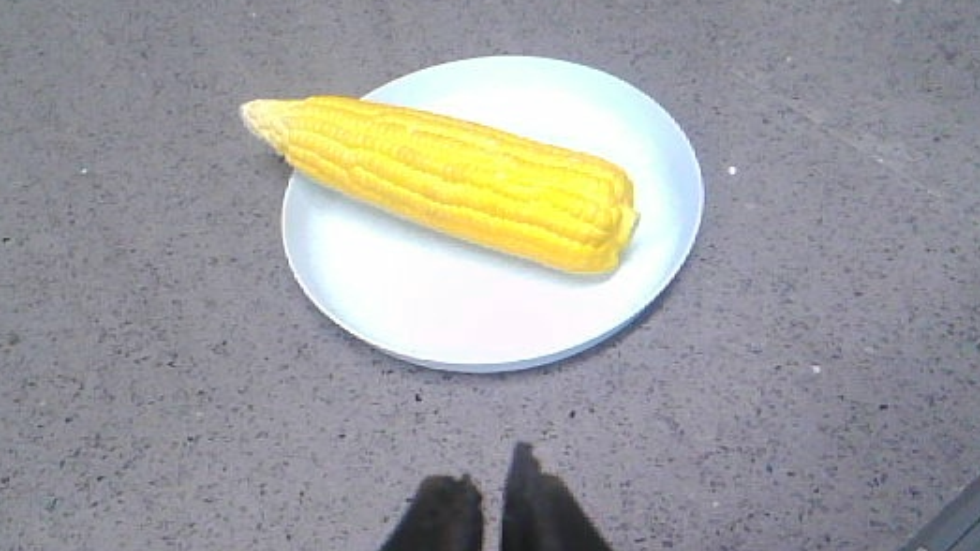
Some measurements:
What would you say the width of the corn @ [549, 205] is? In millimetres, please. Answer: 43mm
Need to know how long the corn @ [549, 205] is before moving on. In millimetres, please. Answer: 181mm
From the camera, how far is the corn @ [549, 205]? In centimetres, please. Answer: 35.7cm
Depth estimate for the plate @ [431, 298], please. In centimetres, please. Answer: 38.6cm
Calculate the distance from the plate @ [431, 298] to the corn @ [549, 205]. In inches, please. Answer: 2.6in
